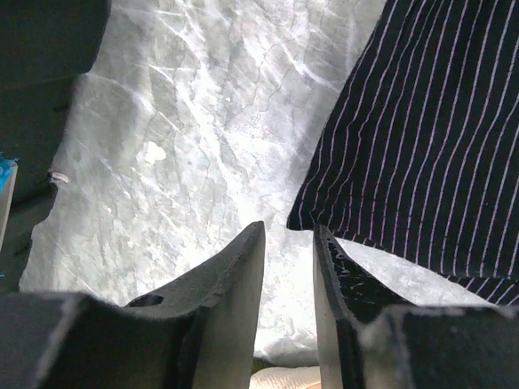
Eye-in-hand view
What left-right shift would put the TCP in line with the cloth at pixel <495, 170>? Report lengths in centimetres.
Roughly 7.6 centimetres to the right.

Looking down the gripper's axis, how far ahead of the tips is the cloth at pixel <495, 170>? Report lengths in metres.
0.014 metres.

